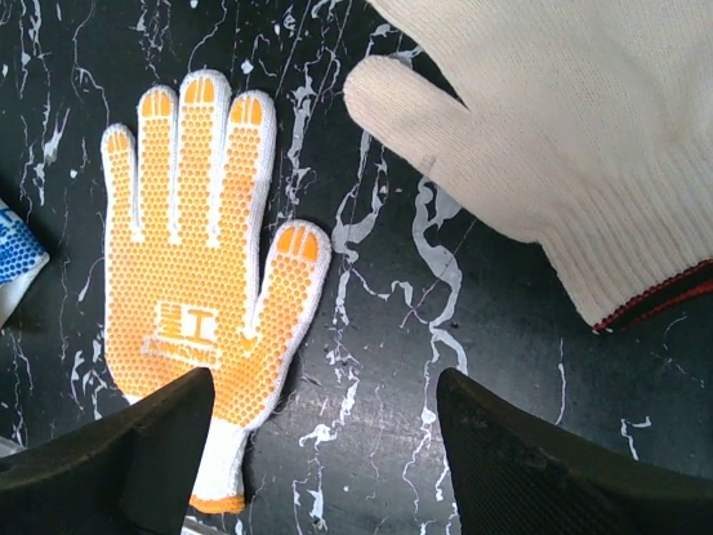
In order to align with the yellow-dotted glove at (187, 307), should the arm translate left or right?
left
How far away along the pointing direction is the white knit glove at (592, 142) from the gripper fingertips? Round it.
9 cm
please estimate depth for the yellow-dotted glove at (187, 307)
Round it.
28 cm
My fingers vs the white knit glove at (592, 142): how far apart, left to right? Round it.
10 cm right
